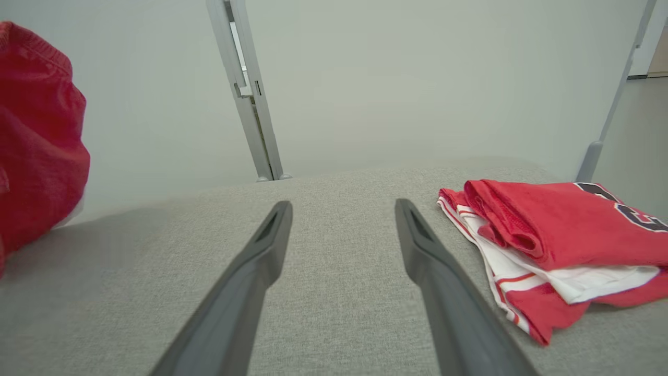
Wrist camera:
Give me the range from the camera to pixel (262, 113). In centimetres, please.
67.8 centimetres
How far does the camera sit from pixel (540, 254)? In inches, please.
7.9 inches
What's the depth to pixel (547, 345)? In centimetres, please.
17.0 centimetres
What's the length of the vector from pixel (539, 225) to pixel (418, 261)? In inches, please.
8.8 inches
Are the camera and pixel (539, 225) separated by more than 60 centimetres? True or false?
False
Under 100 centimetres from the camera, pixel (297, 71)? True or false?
True
